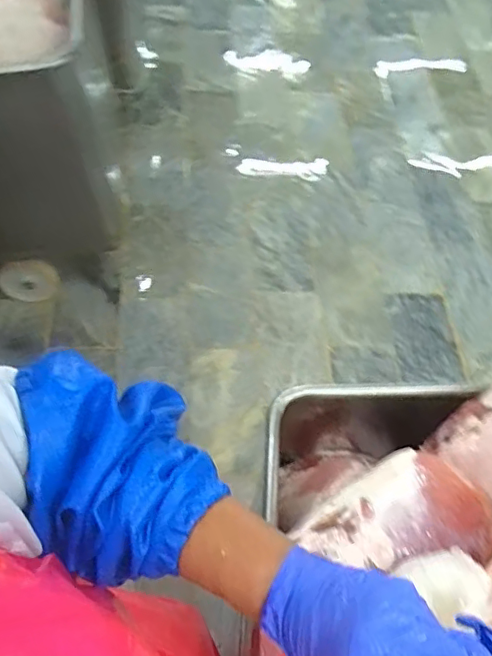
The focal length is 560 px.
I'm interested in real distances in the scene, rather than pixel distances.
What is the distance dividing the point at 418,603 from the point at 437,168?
234.0cm

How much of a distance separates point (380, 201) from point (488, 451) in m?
1.49

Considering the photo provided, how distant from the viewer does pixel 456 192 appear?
92.10 inches

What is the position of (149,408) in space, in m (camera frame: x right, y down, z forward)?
(-0.060, 0.051, 0.340)

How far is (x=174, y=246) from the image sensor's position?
6.044 ft

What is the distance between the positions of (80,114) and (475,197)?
5.632ft

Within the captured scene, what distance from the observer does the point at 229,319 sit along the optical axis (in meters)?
1.74

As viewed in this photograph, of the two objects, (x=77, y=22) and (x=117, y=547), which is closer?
(x=117, y=547)

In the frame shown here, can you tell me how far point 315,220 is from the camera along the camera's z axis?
2016 millimetres

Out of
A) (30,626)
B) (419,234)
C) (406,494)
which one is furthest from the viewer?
(419,234)

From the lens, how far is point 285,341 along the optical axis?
170.0 cm

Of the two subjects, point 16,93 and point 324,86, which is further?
point 324,86

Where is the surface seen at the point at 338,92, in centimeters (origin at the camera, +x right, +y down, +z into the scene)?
(37.1, -92.9, 243.2)

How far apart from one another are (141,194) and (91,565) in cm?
174.3

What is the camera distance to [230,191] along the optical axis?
207.6 cm

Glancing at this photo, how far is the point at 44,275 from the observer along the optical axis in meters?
1.65

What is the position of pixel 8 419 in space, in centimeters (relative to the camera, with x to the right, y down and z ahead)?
(-13.4, 5.2, 30.9)

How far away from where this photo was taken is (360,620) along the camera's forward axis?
26.2 centimetres

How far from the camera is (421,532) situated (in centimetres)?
57.6

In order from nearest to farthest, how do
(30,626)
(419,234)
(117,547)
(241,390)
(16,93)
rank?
(30,626) → (117,547) → (16,93) → (241,390) → (419,234)

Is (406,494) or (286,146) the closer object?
(406,494)

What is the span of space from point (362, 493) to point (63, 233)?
3.519 feet

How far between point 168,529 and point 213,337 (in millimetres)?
1319
